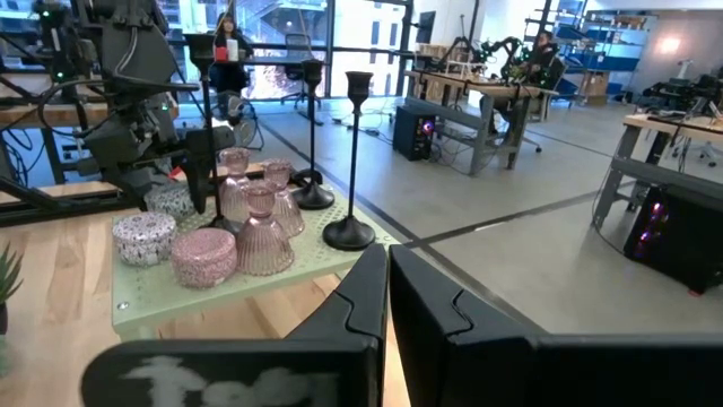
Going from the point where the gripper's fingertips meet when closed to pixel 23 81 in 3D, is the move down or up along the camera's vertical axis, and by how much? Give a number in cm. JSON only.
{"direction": "up", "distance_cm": 55.5}

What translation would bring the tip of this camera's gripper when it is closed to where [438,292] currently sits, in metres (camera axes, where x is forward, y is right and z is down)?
(-0.036, 0.005, 0.000)

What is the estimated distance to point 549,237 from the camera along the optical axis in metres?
2.530

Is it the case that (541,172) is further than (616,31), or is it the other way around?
(616,31)

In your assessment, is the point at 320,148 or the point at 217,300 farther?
the point at 320,148

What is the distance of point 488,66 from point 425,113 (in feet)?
2.536

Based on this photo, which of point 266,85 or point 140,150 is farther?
point 266,85

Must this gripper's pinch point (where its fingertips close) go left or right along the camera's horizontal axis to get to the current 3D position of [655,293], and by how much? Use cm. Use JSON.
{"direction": "right", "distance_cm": 166.2}

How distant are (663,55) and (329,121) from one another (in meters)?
4.512

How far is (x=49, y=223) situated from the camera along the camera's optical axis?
2.301ft

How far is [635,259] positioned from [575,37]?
144.08 inches

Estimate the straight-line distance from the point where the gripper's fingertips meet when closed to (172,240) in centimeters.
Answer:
36.2

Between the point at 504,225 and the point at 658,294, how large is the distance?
941 millimetres

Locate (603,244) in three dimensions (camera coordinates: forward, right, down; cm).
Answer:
(248.6, 167.5, 29.3)

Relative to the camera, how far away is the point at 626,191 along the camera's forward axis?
2665 mm

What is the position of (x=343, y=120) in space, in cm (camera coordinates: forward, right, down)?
(508.0, -20.8, -112.7)

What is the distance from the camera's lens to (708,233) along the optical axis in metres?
2.008

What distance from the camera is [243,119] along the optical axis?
3779mm

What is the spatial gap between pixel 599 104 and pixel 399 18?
3160mm

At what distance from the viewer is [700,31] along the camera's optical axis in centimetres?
449.6

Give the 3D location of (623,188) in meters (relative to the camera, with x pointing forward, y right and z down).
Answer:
(2.686, 1.954, -0.102)

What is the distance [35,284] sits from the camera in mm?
546

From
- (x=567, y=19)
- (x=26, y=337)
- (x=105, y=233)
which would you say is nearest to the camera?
(x=26, y=337)

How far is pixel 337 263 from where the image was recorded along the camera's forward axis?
1.395 ft

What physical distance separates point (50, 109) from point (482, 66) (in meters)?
3.362

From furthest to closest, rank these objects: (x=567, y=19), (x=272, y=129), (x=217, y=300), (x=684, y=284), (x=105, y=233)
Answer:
(x=567, y=19)
(x=272, y=129)
(x=684, y=284)
(x=105, y=233)
(x=217, y=300)

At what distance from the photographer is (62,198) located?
2.490ft
